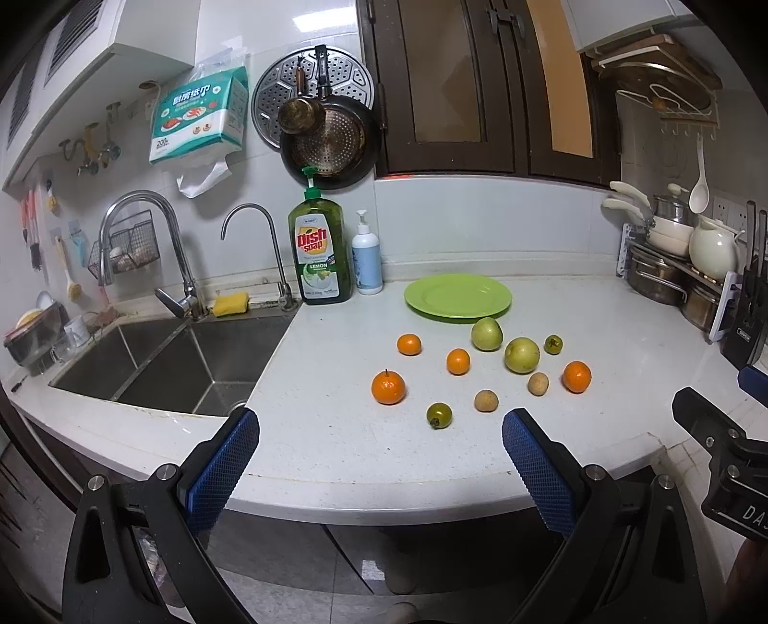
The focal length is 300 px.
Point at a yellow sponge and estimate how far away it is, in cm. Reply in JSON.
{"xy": [228, 304], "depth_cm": 67.8}
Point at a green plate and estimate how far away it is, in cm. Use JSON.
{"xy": [454, 295], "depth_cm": 61.0}
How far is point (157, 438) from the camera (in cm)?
30.2
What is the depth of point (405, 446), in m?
0.296
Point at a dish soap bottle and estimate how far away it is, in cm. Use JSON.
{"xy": [316, 222], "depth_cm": 54.7}
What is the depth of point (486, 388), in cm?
36.2
